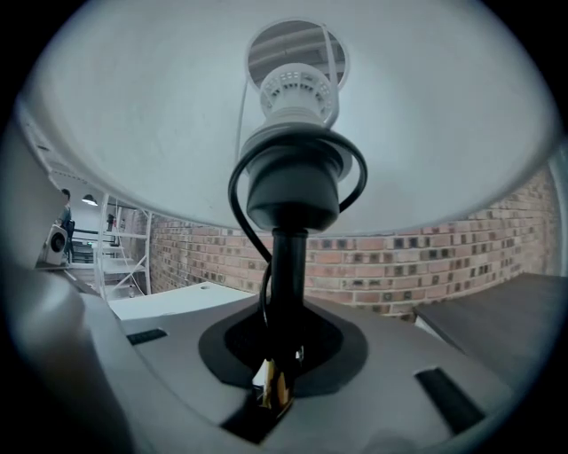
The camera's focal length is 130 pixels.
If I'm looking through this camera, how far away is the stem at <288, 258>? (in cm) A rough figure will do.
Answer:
8 cm, roughly.
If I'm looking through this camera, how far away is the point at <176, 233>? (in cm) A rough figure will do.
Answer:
100 cm, roughly.
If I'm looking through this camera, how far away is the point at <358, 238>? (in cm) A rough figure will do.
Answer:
54 cm, roughly.
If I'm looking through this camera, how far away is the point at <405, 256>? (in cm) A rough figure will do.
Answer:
46 cm, roughly.
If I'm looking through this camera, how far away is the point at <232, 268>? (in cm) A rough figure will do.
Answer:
75 cm, roughly.
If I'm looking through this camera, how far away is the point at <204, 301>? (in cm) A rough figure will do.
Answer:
52 cm, roughly.
